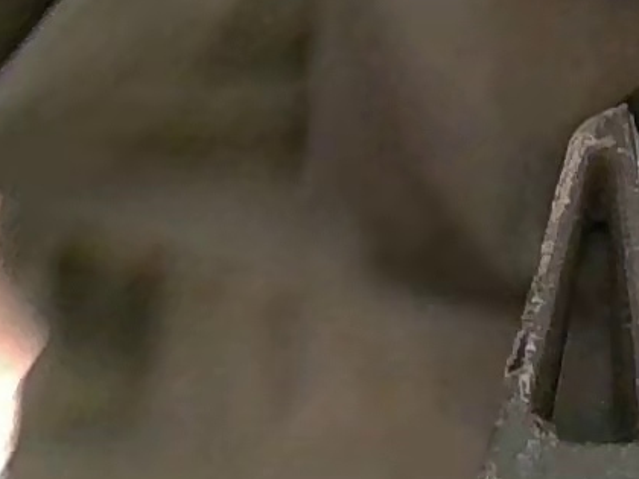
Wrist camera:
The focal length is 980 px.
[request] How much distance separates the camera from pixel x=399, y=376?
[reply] About 15.0 centimetres
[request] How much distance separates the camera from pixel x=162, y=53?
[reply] About 13.7 centimetres
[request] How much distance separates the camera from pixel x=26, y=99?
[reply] About 14.0 centimetres
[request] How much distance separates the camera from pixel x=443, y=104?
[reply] About 13.1 centimetres
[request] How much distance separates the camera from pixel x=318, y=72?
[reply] About 13.8 centimetres
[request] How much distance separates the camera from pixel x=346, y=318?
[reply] About 14.9 centimetres
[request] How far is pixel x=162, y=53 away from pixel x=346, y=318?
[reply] About 4.6 centimetres
